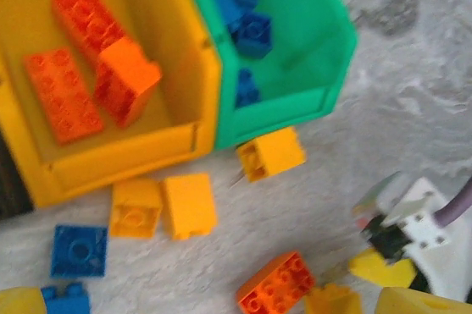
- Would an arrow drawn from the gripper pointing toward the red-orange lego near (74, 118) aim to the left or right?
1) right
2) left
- 2
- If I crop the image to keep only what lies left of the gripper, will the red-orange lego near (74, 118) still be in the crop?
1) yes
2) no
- 1
